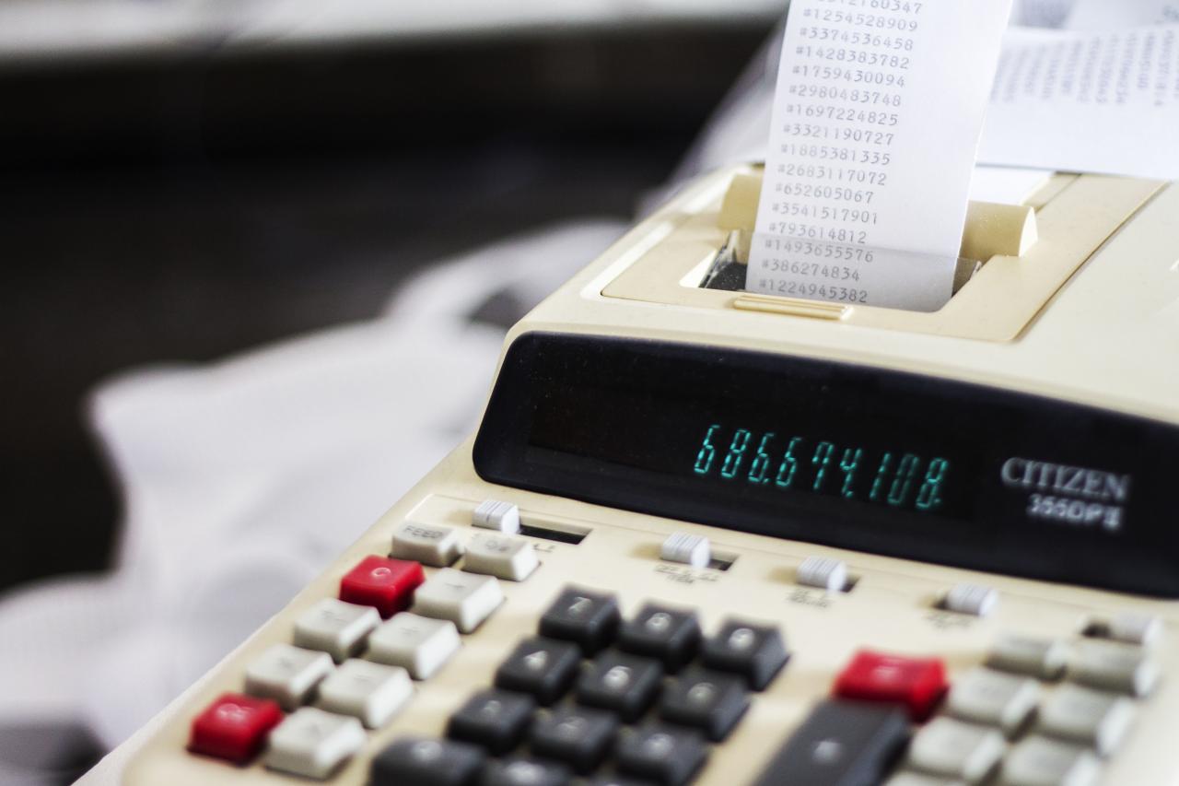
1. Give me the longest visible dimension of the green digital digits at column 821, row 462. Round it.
I'd guess 2 inches.
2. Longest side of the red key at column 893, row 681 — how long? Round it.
It measures roughly 1 inch.
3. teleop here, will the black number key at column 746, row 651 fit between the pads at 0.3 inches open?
No.
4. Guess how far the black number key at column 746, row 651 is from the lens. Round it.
Roughly 17 inches from the viewpoint.
